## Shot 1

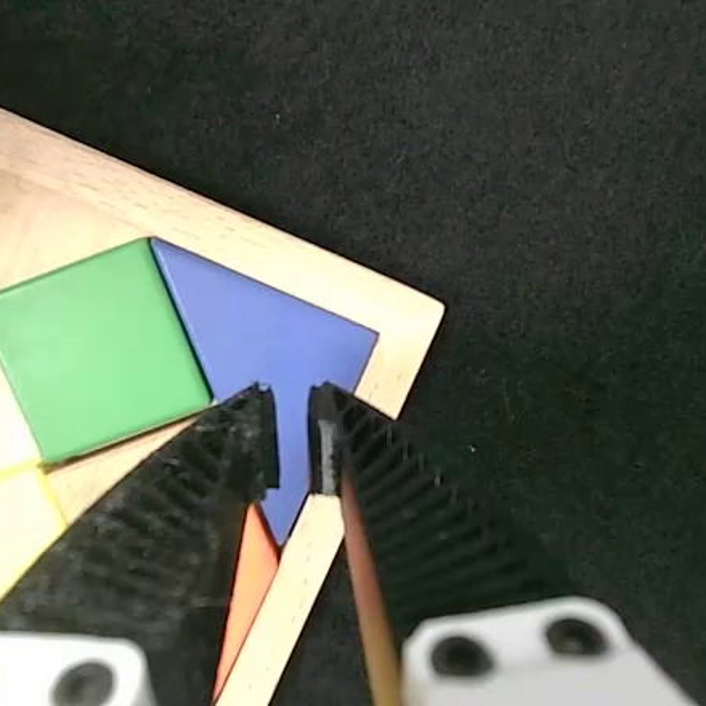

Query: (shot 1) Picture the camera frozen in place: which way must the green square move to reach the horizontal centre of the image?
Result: right
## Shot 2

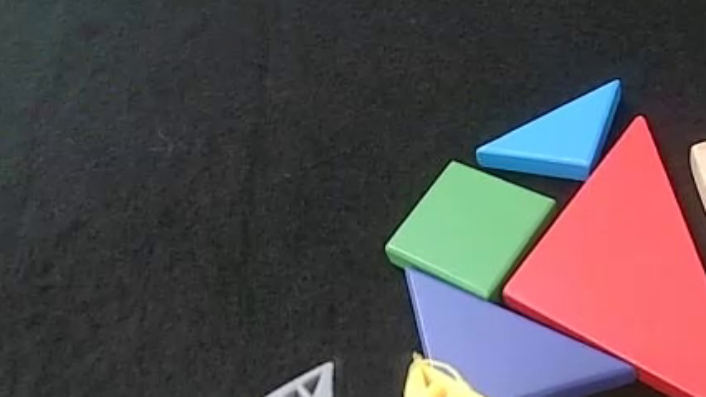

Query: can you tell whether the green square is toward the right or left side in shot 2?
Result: right
